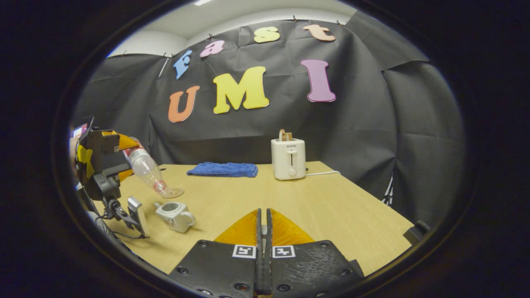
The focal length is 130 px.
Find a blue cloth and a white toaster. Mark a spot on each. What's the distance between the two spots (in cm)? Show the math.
Blue cloth: at (207, 169), depth ≈ 62.4 cm
White toaster: at (287, 149), depth ≈ 47.7 cm
Difference across the image ≈ 39.9 cm
Depth difference = 62.4 − 47.7 = 14.7 cm
Straight-line distance = √(difference across the image² + depth difference²) = √(39.9² + 14.7²) = 42.5 cm
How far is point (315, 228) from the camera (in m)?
0.205
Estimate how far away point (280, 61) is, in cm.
61.3
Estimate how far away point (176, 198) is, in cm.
33.1
